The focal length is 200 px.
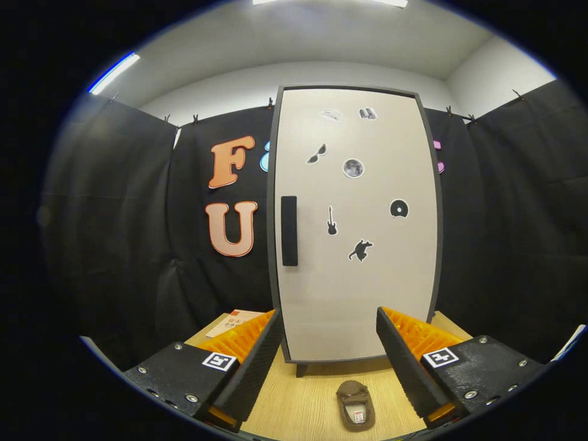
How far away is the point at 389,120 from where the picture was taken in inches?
14.36

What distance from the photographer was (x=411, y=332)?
0.087 metres

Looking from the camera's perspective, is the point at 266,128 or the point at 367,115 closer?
the point at 367,115

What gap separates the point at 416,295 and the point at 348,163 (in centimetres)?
35.4

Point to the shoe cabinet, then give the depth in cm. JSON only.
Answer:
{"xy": [352, 257], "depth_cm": 36.8}

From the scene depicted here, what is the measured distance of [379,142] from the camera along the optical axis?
0.366m

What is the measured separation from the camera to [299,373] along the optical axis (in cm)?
43.2

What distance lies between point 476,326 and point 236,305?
4.657 ft

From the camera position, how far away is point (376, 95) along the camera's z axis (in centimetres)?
37.1

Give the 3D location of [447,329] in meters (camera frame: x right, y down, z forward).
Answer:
(0.559, 0.479, 0.479)

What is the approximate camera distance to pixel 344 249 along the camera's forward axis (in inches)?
14.56

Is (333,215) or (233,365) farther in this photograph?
(333,215)

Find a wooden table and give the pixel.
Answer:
[304, 403]

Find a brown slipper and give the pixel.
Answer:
[354,403]

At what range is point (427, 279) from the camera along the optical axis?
13.53 inches

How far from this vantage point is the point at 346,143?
0.374m

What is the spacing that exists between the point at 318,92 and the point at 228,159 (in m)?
0.744

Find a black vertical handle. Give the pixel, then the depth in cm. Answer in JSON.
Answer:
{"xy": [290, 231], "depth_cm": 36.6}

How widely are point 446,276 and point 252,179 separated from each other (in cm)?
119.4

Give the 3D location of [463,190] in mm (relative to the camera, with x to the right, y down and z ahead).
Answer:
(919, -207, 807)
